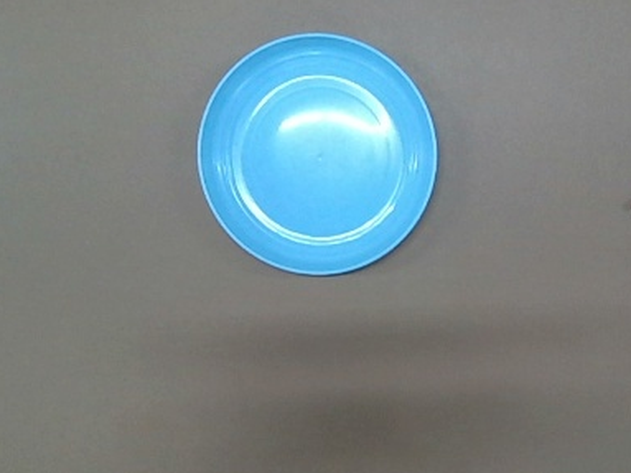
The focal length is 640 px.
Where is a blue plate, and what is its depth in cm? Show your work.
Position in the image: (315, 144)
Opposite edges: (317, 35), (317, 274)
Size in the image = 274 - 35 = 239 px
Actual size ≈ 19.8 cm
Depth = focal length · actual size / size in the image = 640 · 19.8 / 239 = 53.0 cm
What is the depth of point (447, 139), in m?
0.550
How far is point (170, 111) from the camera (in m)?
0.547
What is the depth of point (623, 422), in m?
0.575
